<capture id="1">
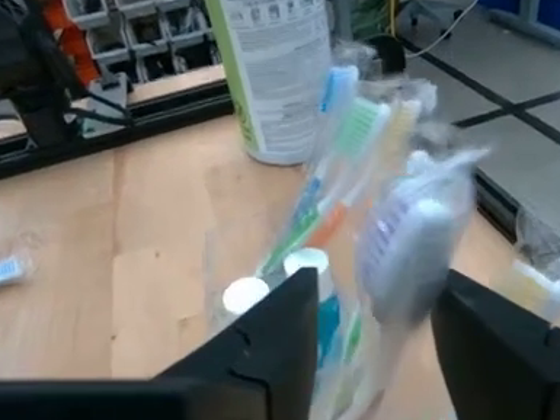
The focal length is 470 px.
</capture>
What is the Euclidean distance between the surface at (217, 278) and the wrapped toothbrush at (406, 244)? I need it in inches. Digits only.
12

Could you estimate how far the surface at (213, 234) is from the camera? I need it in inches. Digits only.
17

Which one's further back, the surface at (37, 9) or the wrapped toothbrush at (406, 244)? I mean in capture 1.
surface at (37, 9)

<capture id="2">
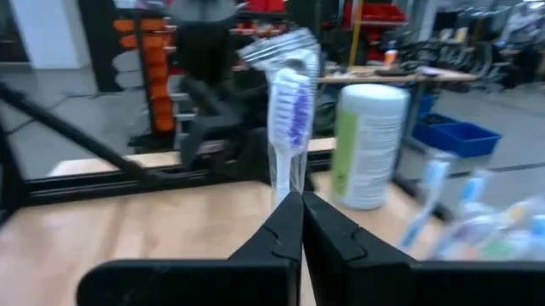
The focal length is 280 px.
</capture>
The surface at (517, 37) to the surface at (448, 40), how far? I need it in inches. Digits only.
52

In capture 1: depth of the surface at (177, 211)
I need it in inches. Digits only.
18

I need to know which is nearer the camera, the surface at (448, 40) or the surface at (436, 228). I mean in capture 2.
surface at (436, 228)

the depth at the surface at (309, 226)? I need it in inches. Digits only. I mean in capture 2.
3

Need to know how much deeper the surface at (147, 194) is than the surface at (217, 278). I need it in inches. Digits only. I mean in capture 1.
5

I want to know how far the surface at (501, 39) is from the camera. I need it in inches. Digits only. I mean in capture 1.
104

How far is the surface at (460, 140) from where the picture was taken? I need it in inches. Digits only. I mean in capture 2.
102

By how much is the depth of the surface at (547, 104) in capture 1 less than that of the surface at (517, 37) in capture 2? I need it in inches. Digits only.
110

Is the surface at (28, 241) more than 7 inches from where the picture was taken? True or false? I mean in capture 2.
true

